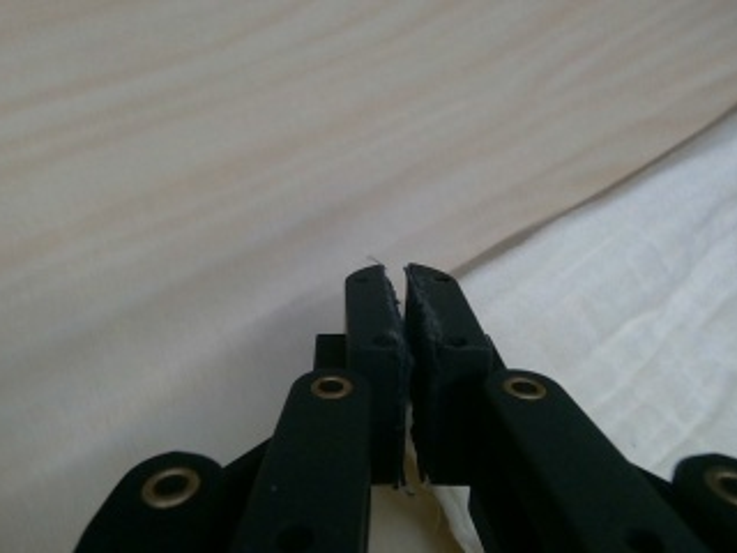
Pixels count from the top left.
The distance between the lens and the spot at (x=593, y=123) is 179 millimetres.
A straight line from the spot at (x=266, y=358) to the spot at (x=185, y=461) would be 62 millimetres long.
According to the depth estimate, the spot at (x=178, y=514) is 53 millimetres from the camera.
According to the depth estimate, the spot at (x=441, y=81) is 178 millimetres from the camera.
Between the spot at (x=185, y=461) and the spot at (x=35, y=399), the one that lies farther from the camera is the spot at (x=35, y=399).
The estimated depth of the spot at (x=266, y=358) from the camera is 123 millimetres.
